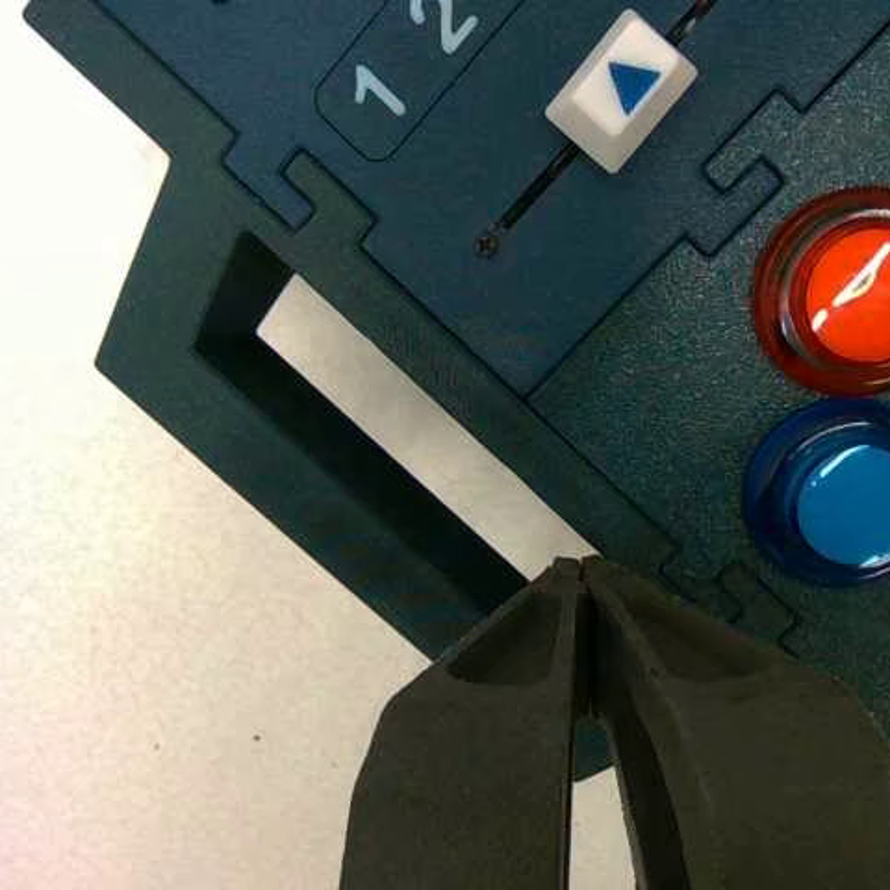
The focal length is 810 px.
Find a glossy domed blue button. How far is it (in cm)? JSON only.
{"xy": [840, 477], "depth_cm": 13.1}
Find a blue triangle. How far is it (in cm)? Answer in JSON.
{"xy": [633, 78], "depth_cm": 11.1}
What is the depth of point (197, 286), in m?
0.136
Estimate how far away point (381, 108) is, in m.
0.128
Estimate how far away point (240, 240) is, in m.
0.135
